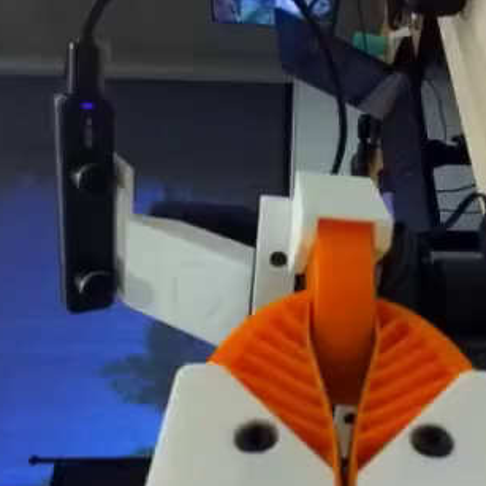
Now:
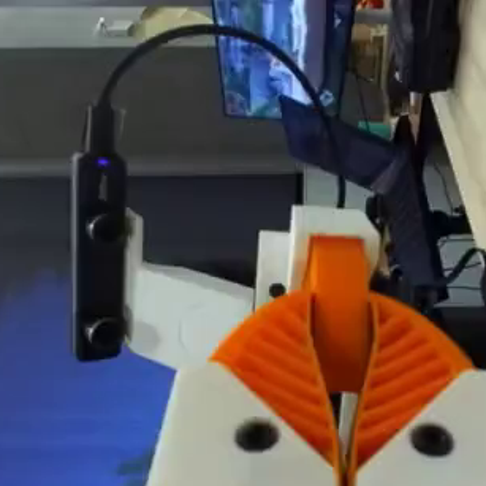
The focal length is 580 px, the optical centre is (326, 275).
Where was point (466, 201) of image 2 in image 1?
[468, 138]
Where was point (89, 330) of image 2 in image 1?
[80, 282]
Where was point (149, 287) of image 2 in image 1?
[141, 241]
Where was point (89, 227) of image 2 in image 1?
[76, 175]
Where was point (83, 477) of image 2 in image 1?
[71, 384]
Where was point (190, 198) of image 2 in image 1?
[176, 105]
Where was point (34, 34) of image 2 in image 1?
out of view
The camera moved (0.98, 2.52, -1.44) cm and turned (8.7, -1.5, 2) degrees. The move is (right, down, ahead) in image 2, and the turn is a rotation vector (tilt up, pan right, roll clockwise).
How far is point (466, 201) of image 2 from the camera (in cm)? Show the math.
Match in image 1: (468, 138)
Lens distortion: small
Corrected for the turn = (468, 138) rotated by (-8.7, 1.5, -2) degrees = (477, 223)
Shift in y = 223 - 201 = 22 px
Pixels from centre = 223 - 275 = -52 px
Depth = (focal length * move down - pixels from centre * move ahead) / shift = (580 * 2.52 - (-52) * (-1.44)) / 22 = (1461.6 - 74.88) / 22 = 1386.72 / 22 = 63.0 cm
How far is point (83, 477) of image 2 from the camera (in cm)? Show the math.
Match in image 1: (71, 384)
Lens distortion: small
Corrected for the turn = (71, 384) rotated by (-8.7, 1.5, -2) degrees = (84, 486)
Shift in y = 486 - 477 = 9 px, too small to triangulate
Depth by eye ≈ 213.7 cm
